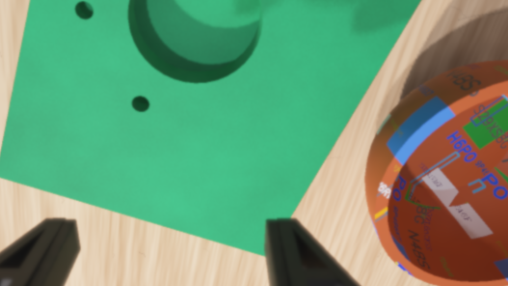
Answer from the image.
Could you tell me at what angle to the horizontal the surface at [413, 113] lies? Approximately 85°.
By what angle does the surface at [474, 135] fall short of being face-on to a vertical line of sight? Approximately 0°.
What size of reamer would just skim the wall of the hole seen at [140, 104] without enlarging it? Approximately 7 millimetres.
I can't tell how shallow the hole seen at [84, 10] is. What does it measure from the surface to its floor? Approximately 6 millimetres.
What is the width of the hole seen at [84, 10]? Approximately 6 millimetres.
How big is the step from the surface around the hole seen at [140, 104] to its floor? Approximately 8 millimetres.
